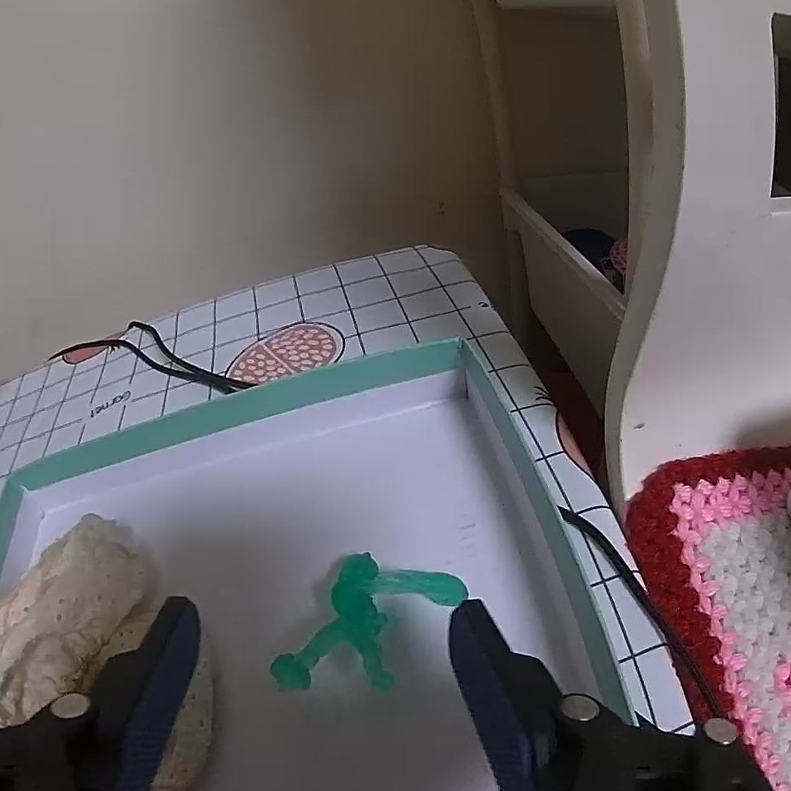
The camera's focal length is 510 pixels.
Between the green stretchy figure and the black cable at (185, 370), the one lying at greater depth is the black cable.
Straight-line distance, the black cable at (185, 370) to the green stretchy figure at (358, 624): 8.2 inches.
